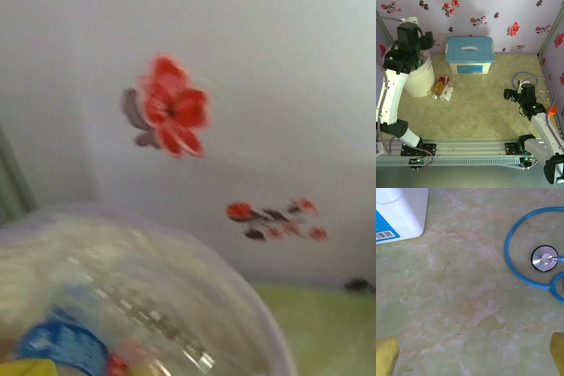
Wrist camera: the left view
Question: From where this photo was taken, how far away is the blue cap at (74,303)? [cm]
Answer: 35.7 centimetres

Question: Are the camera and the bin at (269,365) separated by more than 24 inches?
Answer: No

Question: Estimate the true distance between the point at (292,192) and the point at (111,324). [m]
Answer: 0.287 metres

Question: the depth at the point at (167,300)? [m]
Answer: 0.328 metres

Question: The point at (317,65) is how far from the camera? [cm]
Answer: 46.8 centimetres

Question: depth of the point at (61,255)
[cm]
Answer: 35.9 centimetres

